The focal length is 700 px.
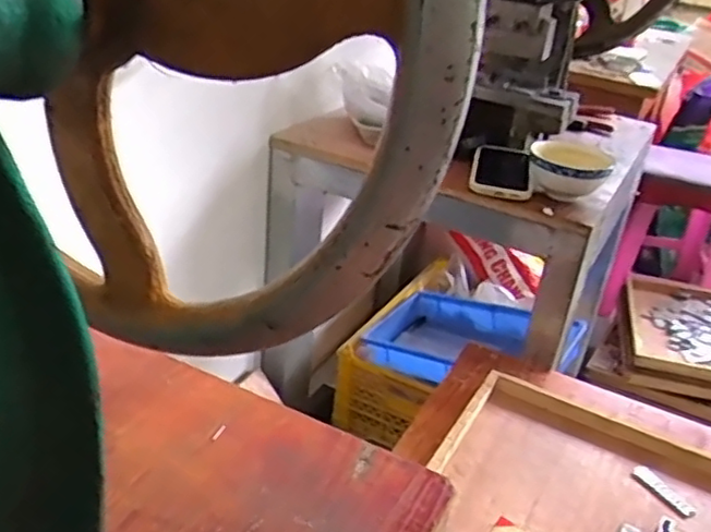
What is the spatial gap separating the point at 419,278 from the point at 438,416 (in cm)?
70.3

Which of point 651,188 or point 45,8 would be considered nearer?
point 45,8

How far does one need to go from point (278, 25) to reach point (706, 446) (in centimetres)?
80.8

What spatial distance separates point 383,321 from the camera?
4.835ft

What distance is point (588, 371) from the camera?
169.3 cm

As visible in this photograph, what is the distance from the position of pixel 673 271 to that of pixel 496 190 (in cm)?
163.3

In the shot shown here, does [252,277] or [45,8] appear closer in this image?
[45,8]

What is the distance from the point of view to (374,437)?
1.35 m

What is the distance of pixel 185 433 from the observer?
1.688 feet

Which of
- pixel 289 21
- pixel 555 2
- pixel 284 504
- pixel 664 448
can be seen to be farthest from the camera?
pixel 555 2

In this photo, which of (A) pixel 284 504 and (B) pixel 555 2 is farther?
(B) pixel 555 2

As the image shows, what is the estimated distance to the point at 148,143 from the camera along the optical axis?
111.0 centimetres

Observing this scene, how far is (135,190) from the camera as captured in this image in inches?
45.36

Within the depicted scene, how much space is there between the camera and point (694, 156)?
1.98m

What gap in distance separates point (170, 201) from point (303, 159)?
0.26 m

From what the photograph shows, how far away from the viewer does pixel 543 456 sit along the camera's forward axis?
2.723 ft

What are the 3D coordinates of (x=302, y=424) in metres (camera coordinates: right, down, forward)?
(-0.040, 0.120, 0.532)

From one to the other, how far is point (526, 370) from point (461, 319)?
1.541 feet

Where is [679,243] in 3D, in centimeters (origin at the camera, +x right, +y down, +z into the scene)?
(100.2, -6.9, 216.9)

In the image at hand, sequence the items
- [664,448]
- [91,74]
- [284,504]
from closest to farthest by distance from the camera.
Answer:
1. [91,74]
2. [284,504]
3. [664,448]

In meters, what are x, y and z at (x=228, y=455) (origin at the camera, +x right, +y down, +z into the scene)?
(-0.091, 0.135, 0.503)

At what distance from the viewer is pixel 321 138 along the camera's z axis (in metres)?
1.12

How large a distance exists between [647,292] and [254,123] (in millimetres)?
1186
